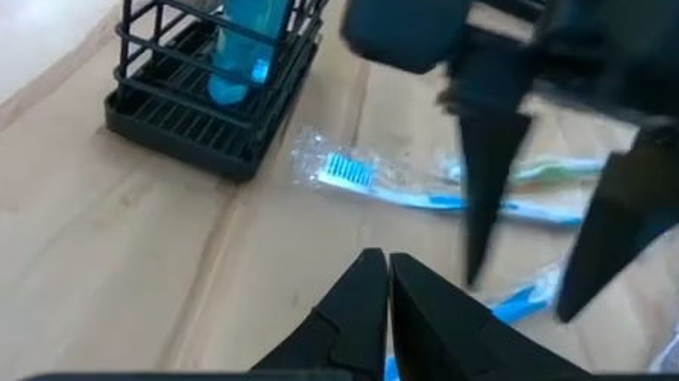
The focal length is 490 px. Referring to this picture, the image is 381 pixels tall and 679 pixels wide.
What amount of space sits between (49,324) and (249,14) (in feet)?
0.539

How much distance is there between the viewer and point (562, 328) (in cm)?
26.0

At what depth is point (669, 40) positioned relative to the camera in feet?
0.432

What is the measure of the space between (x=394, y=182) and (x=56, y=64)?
21.1 centimetres

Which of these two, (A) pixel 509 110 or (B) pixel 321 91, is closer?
(A) pixel 509 110

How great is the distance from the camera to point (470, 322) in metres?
0.071

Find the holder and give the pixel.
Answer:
[214,52]

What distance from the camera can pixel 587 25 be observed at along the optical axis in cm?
15.6

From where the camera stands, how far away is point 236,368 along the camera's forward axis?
18.9 centimetres

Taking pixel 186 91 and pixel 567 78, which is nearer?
pixel 567 78

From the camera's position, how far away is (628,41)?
0.470 ft

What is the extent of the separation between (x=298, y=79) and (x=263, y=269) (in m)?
0.163

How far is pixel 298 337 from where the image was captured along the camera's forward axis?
67 millimetres

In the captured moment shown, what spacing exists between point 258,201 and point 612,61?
0.566ft

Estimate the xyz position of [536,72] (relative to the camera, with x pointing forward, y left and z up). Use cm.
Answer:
(18.5, -7.5, 4.5)

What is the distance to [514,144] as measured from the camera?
19.2 centimetres

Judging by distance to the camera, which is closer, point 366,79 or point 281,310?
point 281,310

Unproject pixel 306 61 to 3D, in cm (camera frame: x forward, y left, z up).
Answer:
(36.3, 2.5, 9.5)
